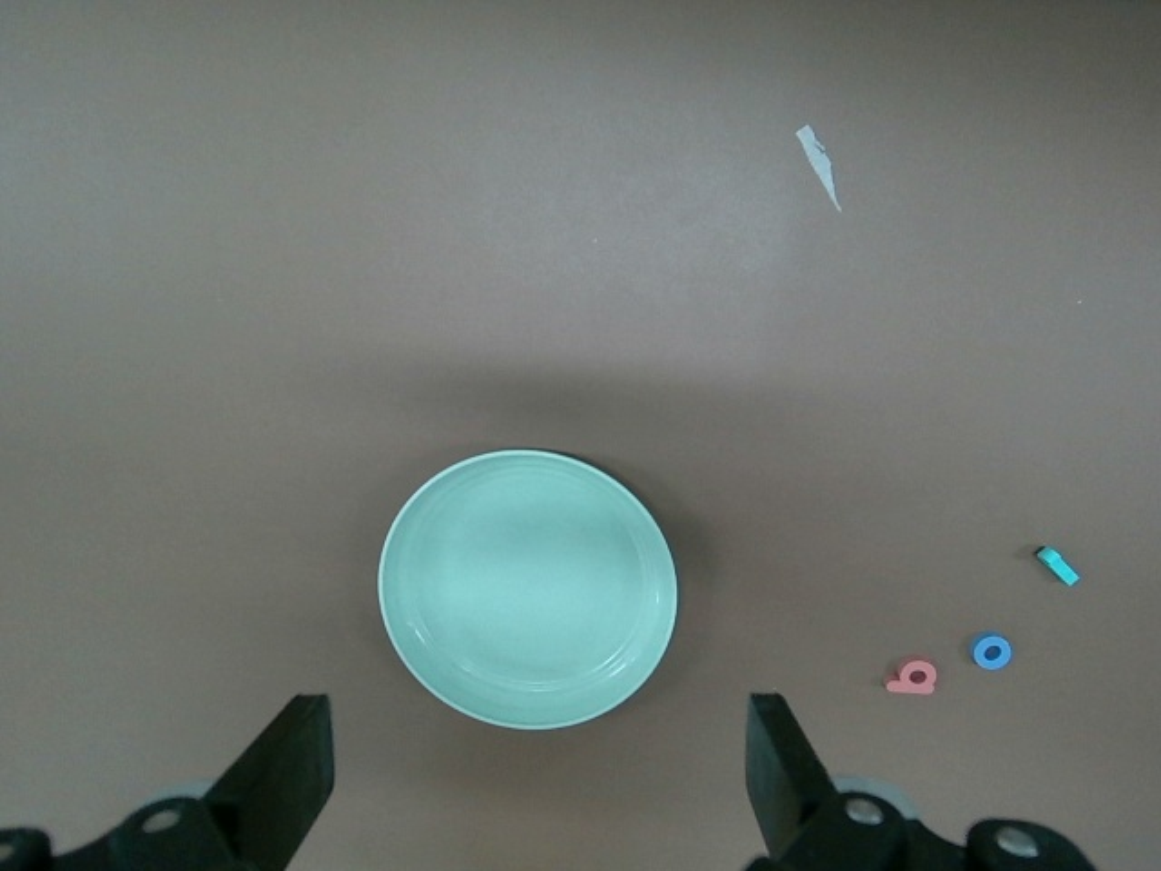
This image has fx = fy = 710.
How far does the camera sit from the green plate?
0.48 m.
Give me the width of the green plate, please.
0.20 m.
